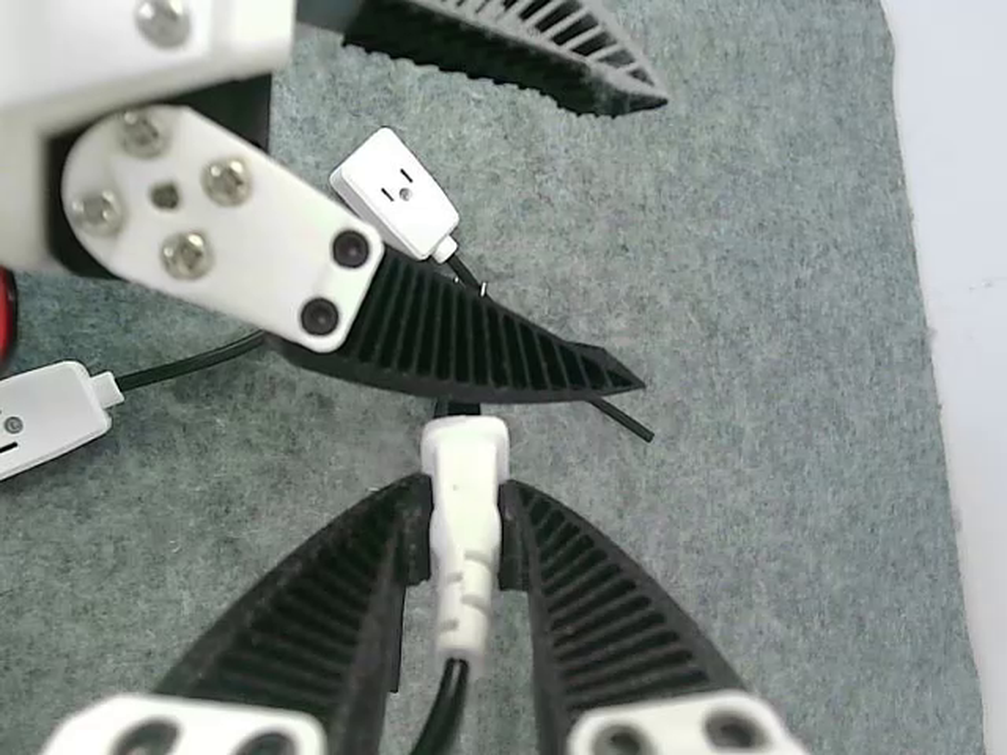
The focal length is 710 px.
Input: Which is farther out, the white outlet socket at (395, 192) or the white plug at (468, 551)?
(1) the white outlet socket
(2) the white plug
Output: 1
